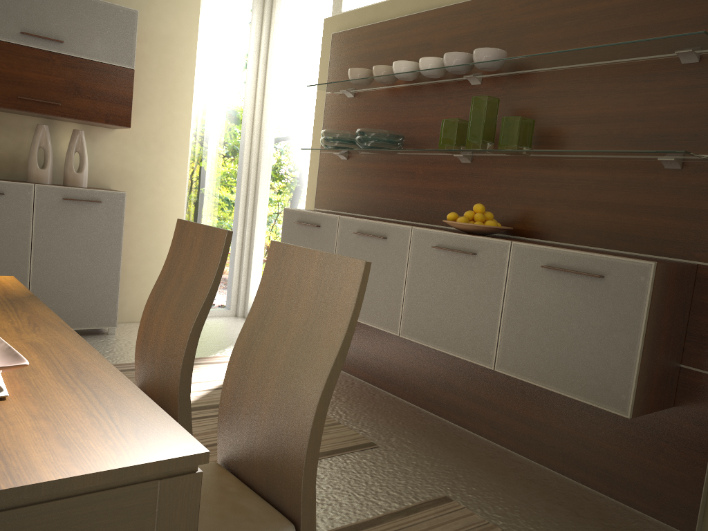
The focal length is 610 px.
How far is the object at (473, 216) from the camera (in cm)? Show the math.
Opposite edges: (446, 219), (501, 224)
Physical size: about 26.6 cm
Size in the image = sqrt((501 - 446)^2 + (224 - 219)^2) = 55 px
Depth = focal length * physical size / size in the image = 610 * 26.6 / 55 = 295.0 cm
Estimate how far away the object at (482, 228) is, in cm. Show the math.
Opposite edges: (443, 222), (512, 229)
Physical size: about 33.9 cm
Size in the image = sqrt((512 - 443)^2 + (229 - 222)^2) = 69 px
Depth = focal length * physical size / size in the image = 610 * 33.9 / 69 = 299.7 cm
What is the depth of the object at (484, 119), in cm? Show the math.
Opposite edges: (485, 95), (479, 149)
Physical size: about 26.4 cm
Size in the image = sqrt((485 - 479)^2 + (149 - 95)^2) = 54 px
Depth = focal length * physical size / size in the image = 610 * 26.4 / 54 = 298.2 cm
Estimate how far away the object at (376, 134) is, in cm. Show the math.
Opposite edges: (355, 133), (404, 137)
Physical size: about 28.4 cm
Size in the image = sqrt((404 - 355)^2 + (137 - 133)^2) = 49 px
Depth = focal length * physical size / size in the image = 610 * 28.4 / 49 = 353.6 cm
